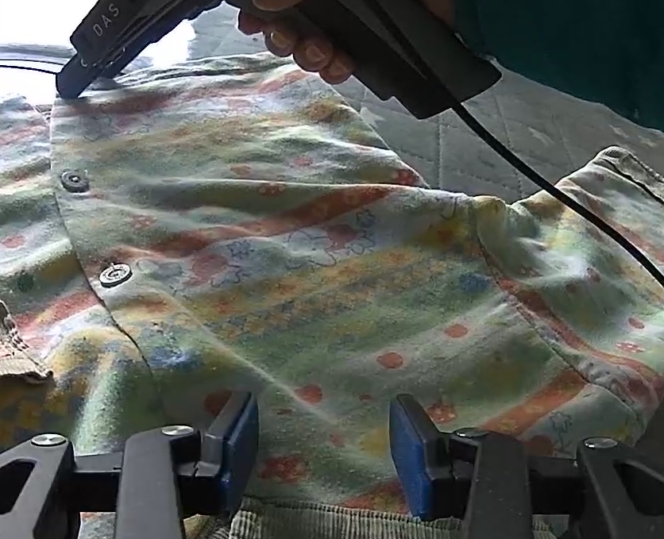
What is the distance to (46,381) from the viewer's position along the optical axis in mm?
157

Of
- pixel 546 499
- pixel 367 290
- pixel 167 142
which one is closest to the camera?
pixel 546 499

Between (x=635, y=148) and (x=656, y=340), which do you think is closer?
(x=656, y=340)

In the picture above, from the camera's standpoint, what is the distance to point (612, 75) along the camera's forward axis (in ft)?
0.702

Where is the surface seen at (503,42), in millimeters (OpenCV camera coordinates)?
(72, -95, 229)

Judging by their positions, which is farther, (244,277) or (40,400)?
(244,277)

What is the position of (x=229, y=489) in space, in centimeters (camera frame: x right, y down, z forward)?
(-1.8, 3.9, 9.9)

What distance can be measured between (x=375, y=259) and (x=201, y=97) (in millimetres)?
155

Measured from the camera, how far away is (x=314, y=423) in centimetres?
17.7

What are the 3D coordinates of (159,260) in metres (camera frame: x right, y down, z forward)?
(-0.065, -0.003, 0.218)

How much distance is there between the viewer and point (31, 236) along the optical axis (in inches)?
8.49

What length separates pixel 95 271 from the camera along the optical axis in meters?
0.207

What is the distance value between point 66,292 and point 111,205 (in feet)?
0.168

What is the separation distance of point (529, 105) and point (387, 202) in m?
0.266

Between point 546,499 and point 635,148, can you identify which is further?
point 635,148

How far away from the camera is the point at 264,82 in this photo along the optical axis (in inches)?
13.90

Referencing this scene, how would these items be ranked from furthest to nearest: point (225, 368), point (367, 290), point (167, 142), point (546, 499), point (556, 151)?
point (556, 151)
point (167, 142)
point (367, 290)
point (225, 368)
point (546, 499)

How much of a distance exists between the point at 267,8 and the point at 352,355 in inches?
5.73

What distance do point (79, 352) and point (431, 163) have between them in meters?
0.237

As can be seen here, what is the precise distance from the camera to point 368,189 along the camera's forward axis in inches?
10.82

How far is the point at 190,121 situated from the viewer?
0.306 meters

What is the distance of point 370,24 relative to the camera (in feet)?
0.757

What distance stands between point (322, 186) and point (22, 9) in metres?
0.328
